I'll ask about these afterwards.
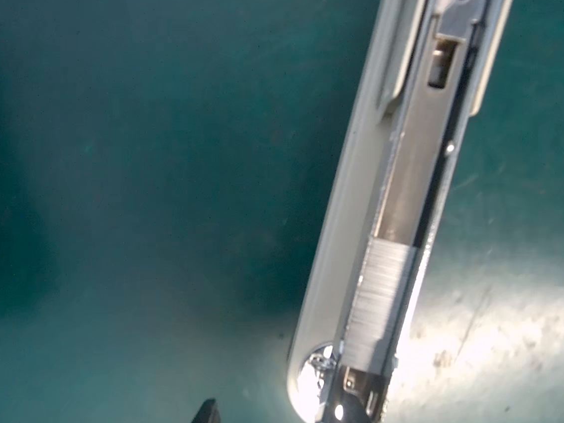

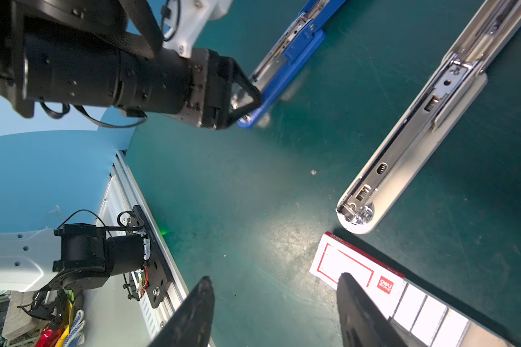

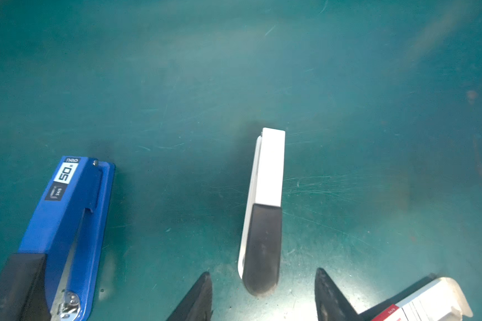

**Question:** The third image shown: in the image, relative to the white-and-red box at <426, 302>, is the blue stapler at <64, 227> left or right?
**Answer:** Left

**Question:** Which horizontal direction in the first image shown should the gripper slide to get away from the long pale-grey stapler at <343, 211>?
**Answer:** Left

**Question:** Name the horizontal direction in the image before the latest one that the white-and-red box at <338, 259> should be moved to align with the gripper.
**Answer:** Left

